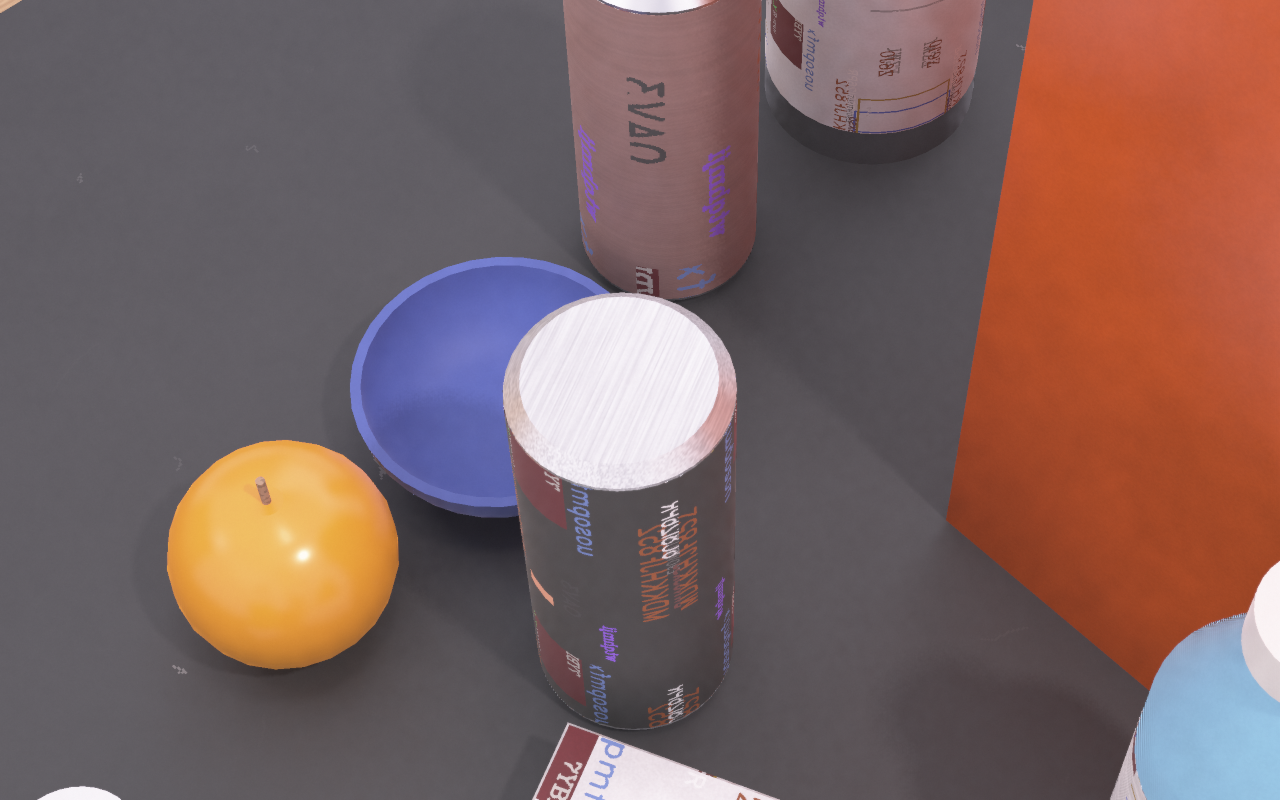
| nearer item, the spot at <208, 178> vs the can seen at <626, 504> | The can seen at <626, 504> |
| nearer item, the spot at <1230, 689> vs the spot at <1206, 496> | The spot at <1230, 689> |
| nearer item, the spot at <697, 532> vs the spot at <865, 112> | The spot at <697, 532> |
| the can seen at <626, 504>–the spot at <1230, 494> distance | 139 millimetres |
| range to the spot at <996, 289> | 553 millimetres |
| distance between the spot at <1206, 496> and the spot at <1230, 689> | 84 millimetres |
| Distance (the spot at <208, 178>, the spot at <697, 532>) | 259 millimetres |
